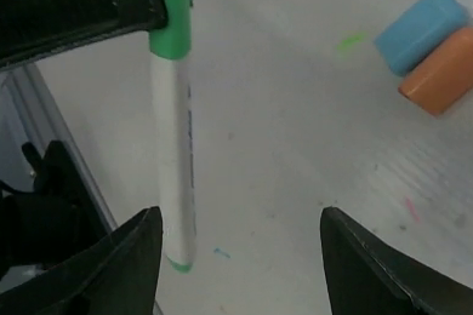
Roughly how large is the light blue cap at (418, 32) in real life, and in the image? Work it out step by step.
Real size ≈ 4.0 cm
Edges: (386, 60), (455, 1)
Apparent size = √((455 - 386)² + (60 - 1)²) = 91 px
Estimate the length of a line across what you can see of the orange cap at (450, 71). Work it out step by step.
Real size ≈ 2.3 cm
Edges: (432, 52), (468, 90)
Apparent size = √((468 - 432)² + (90 - 52)²) = 52 px
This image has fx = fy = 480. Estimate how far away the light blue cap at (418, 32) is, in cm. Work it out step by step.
Depth = focal length · real size / apparent size = 480 · 4.0 / 91 = 21.1 cm
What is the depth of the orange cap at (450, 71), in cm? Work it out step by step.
Depth = focal length · real size / apparent size = 480 · 2.3 / 52 = 21.2 cm
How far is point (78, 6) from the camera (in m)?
0.135
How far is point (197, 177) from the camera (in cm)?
35.1
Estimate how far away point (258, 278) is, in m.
0.299
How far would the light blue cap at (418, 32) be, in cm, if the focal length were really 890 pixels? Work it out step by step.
Depth = focal length · real size / apparent size = 890 · 4.0 / 91 = 39.1 cm
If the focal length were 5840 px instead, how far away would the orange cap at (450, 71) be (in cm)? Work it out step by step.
Depth = focal length · real size / apparent size = 5840 · 2.3 / 52 = 258.3 cm
